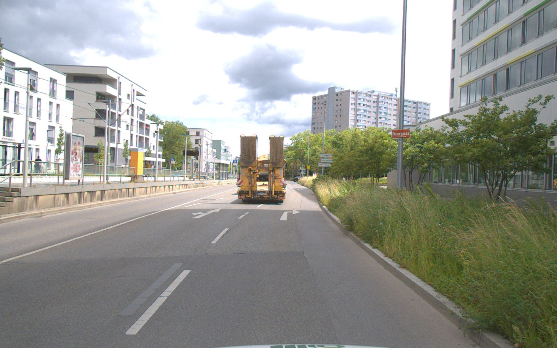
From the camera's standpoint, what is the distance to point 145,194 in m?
29.9

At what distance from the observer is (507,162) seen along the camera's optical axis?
13041 mm

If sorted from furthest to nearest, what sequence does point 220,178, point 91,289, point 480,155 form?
point 220,178 > point 480,155 > point 91,289

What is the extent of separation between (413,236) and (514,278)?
3.95 m

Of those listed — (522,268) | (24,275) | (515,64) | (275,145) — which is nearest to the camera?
(522,268)

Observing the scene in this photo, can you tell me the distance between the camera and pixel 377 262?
841cm

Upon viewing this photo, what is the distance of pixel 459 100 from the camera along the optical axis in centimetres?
5261

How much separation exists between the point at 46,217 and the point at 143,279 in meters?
11.0

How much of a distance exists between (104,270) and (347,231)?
696cm

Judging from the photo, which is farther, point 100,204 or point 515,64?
point 515,64

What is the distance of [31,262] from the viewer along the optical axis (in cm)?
798

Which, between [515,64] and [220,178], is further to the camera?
[220,178]

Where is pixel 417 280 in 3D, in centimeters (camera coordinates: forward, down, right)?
(650, 144, 186)

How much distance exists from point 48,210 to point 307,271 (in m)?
13.3

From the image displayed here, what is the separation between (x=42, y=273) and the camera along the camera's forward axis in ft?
23.3

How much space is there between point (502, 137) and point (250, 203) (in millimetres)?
14939

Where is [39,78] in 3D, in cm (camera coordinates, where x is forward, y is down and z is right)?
(5852, -1106, -3040)

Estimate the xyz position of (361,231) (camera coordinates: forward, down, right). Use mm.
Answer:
(11196, 1377, 1877)

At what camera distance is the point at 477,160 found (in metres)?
15.9

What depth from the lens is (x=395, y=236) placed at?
340 inches

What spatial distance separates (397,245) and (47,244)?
7.32m

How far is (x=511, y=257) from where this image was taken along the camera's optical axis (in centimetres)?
541

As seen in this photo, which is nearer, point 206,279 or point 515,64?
point 206,279
